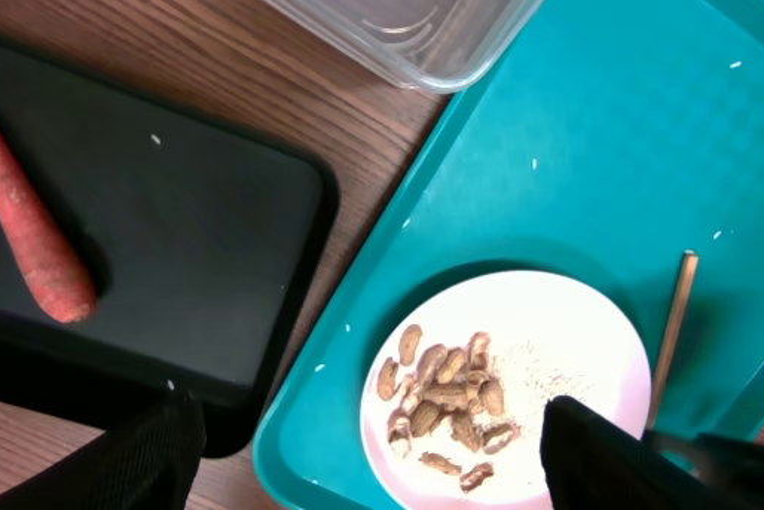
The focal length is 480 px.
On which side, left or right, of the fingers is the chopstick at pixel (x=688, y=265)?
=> Right.
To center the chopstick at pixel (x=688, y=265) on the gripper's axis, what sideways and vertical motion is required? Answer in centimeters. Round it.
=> 20 cm right; 8 cm down.
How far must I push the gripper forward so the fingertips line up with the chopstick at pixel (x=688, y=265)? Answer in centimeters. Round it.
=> 20 cm.
